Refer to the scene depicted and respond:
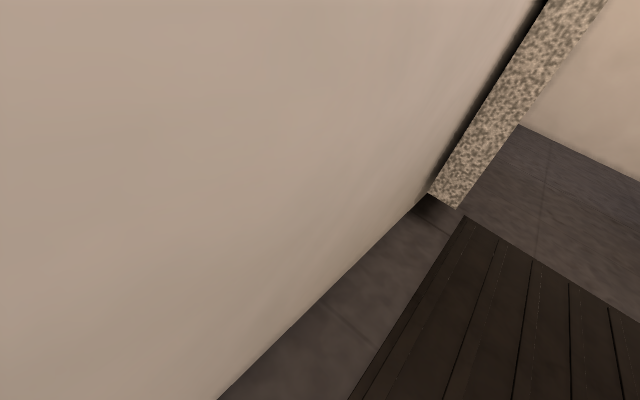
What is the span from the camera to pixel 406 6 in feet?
0.67

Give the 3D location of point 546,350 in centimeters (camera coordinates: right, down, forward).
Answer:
(45.7, 30.3, 63.2)

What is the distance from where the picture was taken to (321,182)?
262mm

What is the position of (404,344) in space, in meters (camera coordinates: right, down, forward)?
(0.145, 0.247, 0.537)

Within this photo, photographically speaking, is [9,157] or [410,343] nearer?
[9,157]

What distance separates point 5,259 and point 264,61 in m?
0.11

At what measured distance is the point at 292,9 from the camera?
0.13m

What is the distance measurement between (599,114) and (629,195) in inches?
25.15

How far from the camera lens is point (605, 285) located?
0.90 m

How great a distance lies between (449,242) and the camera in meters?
0.83

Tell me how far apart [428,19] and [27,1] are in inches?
9.82

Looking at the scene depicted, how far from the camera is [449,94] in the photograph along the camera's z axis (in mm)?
454

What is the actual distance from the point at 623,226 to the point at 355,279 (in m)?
1.39

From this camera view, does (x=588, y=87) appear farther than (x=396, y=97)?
Yes

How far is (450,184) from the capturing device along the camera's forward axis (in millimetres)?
760

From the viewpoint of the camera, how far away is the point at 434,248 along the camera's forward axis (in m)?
0.79

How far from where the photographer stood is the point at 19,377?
0.418 feet

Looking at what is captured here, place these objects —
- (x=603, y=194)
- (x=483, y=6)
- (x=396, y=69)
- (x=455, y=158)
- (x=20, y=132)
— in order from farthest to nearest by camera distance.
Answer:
1. (x=603, y=194)
2. (x=455, y=158)
3. (x=483, y=6)
4. (x=396, y=69)
5. (x=20, y=132)

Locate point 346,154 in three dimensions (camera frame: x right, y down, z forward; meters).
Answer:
(0.023, -0.039, 0.270)

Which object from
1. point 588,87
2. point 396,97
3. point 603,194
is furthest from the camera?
point 588,87

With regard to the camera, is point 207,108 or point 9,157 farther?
point 207,108

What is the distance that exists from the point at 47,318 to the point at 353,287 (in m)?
0.54

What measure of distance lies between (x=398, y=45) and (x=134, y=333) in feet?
0.83
